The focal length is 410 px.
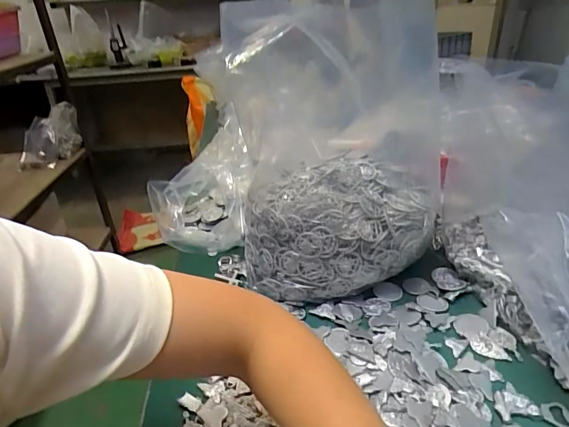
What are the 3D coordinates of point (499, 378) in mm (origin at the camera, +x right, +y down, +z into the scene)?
(230, 176, 435)

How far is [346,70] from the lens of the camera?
1.232m

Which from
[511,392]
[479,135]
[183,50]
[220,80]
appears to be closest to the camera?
[511,392]

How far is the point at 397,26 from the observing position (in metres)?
1.023

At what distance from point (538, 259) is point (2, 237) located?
20.78 inches

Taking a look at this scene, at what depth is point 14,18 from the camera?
1.433 metres

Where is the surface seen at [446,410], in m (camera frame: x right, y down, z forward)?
(0.153, 0.186, 0.386)

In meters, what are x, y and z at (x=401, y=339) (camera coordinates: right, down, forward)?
(0.137, 0.147, 0.475)

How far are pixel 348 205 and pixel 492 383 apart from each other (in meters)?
0.253

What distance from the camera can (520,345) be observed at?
1.552 ft

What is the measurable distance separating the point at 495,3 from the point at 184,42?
5.804 feet

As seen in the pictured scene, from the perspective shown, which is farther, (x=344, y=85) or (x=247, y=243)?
(x=344, y=85)

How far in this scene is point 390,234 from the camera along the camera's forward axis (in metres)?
0.504

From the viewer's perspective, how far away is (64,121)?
5.192ft

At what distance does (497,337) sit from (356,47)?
2.769ft

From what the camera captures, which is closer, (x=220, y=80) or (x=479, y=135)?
(x=479, y=135)

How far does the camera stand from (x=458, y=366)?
0.448 meters

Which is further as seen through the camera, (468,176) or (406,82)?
(406,82)

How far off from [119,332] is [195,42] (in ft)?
8.028

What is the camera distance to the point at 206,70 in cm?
139.3

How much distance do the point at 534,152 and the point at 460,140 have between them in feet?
0.362

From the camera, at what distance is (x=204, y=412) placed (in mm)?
405

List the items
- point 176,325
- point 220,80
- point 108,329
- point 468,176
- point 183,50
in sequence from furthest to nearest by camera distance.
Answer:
point 183,50 > point 220,80 > point 468,176 > point 176,325 > point 108,329
